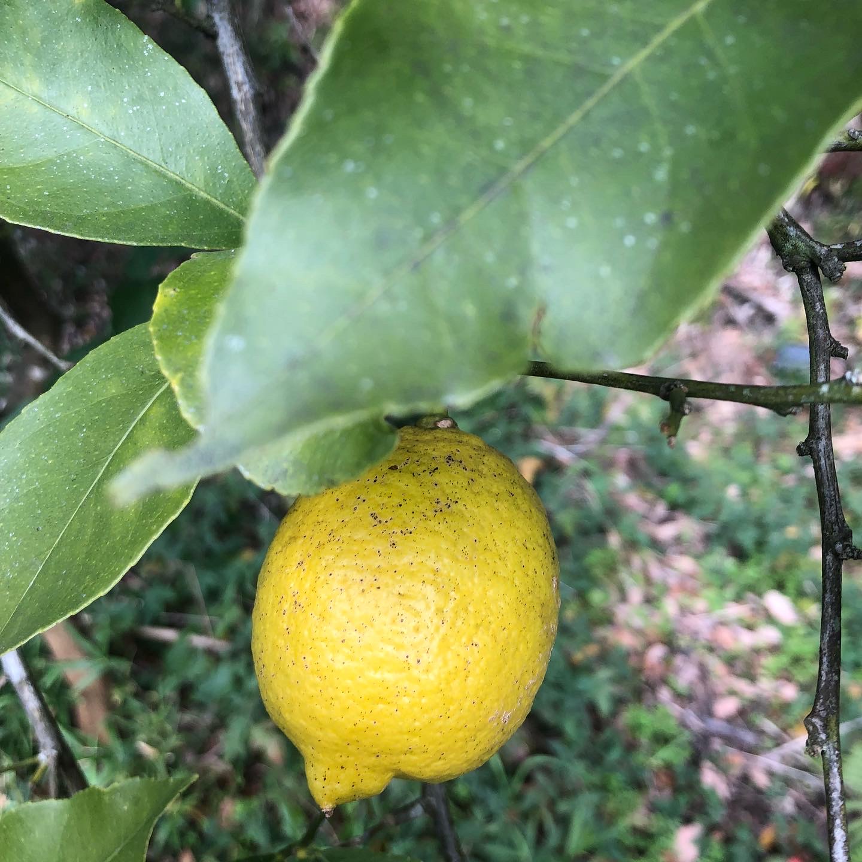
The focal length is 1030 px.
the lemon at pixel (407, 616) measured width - 0.074 meters
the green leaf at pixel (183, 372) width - 0.050 meters
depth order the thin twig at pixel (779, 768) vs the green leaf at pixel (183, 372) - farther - the thin twig
